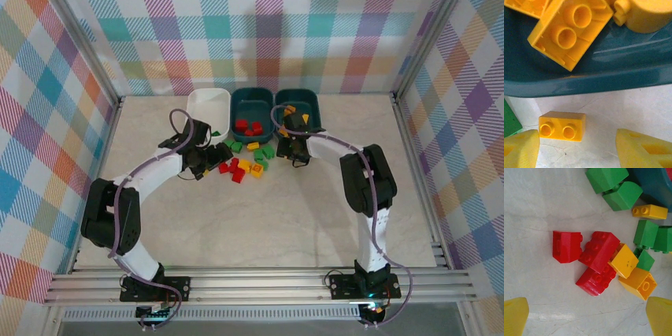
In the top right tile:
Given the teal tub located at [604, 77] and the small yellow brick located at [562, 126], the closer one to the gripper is the small yellow brick.
